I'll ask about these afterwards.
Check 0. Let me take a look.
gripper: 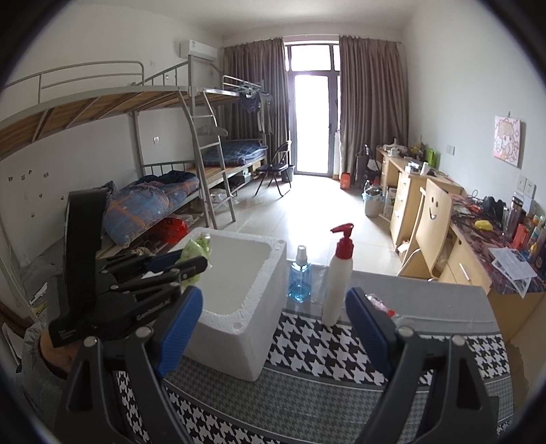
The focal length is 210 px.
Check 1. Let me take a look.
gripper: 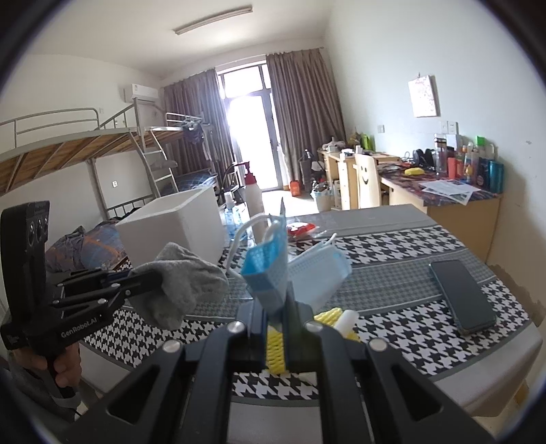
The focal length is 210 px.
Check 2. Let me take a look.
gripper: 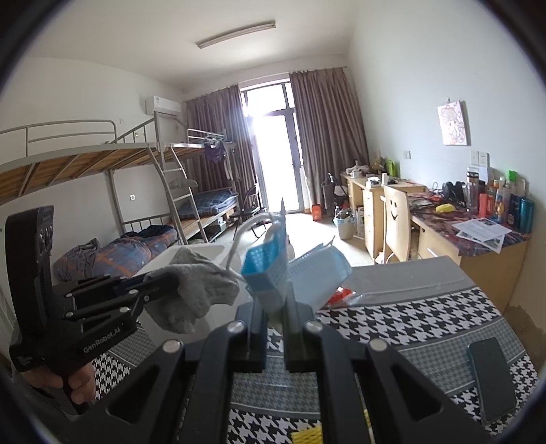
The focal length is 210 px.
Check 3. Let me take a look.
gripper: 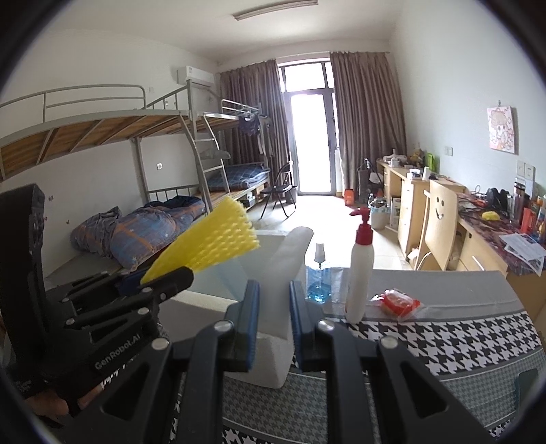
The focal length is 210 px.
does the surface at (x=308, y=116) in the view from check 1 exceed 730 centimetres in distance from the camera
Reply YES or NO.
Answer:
NO
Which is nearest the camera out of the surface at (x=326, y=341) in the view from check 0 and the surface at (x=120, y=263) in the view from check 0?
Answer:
surface at (x=120, y=263) in the view from check 0
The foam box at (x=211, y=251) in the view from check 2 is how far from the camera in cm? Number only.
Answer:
40.4
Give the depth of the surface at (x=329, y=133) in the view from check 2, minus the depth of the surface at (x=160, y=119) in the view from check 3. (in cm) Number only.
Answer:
182.3
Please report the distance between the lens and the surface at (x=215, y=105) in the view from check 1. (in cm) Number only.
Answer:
330.2
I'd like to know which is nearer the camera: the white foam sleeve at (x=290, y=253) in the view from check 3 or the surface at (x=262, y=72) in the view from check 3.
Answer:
white foam sleeve at (x=290, y=253) in the view from check 3
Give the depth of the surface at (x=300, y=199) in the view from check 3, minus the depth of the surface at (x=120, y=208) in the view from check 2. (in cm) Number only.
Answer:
149.1
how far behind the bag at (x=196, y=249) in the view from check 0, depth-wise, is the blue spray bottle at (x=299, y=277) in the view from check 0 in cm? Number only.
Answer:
16.4
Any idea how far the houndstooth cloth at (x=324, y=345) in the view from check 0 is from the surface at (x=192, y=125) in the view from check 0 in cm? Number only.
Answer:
182.5
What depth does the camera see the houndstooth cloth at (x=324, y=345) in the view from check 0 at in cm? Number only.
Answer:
32.3
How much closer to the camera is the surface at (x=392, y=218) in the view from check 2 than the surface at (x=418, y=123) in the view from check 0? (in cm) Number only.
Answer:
105.3
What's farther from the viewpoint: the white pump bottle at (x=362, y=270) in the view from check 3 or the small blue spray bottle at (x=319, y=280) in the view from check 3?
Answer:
small blue spray bottle
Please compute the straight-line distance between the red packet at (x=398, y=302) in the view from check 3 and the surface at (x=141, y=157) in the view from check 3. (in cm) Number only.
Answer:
281.5
